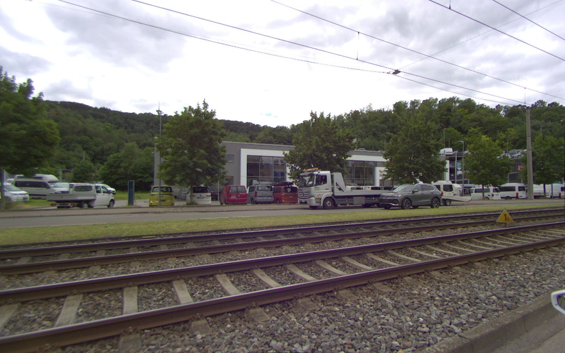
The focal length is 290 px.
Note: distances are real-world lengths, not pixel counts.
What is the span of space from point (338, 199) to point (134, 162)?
69.3 meters

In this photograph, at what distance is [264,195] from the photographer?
2675 centimetres

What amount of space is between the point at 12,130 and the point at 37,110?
291 cm

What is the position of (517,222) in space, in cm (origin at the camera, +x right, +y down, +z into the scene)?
(869, 157, 1083)

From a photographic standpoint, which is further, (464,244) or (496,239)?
(496,239)

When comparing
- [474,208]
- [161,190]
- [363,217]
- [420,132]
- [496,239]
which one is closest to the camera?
[496,239]

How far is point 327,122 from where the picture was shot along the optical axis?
25.5 m

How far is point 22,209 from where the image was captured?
1497cm

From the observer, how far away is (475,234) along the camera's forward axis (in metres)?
8.53

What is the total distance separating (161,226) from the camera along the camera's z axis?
27.4 ft

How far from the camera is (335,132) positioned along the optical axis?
2469cm

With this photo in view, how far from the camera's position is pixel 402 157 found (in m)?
29.8

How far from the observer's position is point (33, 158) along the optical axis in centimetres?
1906

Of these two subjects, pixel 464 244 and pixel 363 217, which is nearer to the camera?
pixel 464 244

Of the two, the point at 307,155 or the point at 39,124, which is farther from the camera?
the point at 307,155

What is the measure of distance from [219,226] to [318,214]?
4571 millimetres

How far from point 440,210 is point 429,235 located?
7455 mm

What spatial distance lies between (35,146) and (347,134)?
72.4ft

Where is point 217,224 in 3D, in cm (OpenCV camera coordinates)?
(-209, 137, 906)

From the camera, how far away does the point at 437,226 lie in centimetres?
1008

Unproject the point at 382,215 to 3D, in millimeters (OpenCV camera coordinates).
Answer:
(4076, 1473, 12081)

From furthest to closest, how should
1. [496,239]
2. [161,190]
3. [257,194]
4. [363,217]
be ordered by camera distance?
[257,194], [161,190], [363,217], [496,239]

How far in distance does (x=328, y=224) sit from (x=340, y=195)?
35.0 feet
